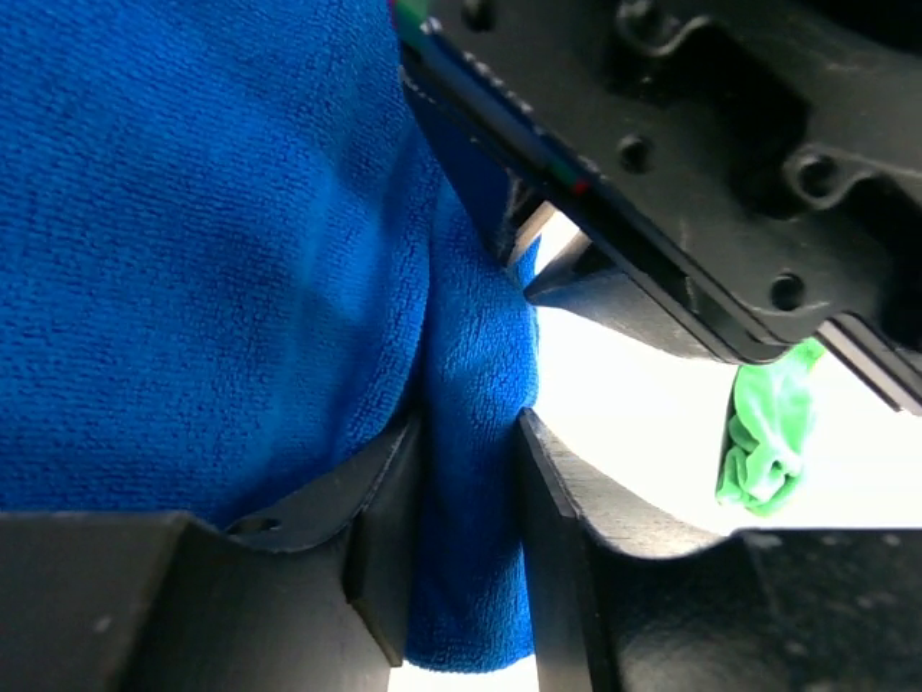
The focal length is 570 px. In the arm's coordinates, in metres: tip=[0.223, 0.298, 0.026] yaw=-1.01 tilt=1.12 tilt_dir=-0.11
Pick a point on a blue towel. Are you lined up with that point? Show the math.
Blue towel: pixel (468, 434)
Where the gripper would land, going straight down: (467, 423)
Offset right in the picture ~ -0.012 m
Offset up in the picture ~ 0.002 m
Picture right, in the arm's axes = (cos(yaw), sin(yaw)) = (cos(-1.01), sin(-1.01)) = (0.532, -0.847)
Picture up, in the arm's axes = (-sin(yaw), cos(yaw)) = (0.847, 0.532)
Move = offset right * picture right + offset up * picture up = -0.012 * (0.532, -0.847) + 0.002 * (0.847, 0.532) = (-0.005, 0.011) m
Target = tip + move = (0.223, 0.298) + (-0.005, 0.011) = (0.218, 0.309) m
Distance to move = sqrt((-0.005)**2 + 0.011**2) = 0.012 m
Lined up (within 0.02 m)? 0.012 < 0.02, so yes
